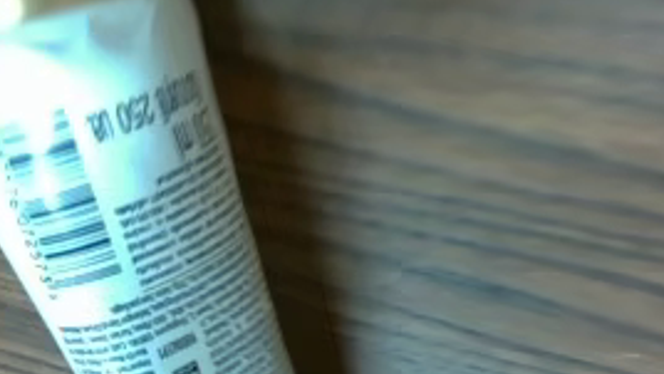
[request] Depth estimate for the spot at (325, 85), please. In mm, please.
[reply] It's roughly 151 mm from the lens.
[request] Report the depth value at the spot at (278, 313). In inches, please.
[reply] 6.7 in or so.
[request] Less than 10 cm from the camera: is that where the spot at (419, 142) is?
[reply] No.
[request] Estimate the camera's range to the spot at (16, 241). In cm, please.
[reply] I'd say 11.5 cm.
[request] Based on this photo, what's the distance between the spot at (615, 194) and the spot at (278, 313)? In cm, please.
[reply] Straight line: 7.0 cm.
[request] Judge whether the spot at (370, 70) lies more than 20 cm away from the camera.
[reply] No.
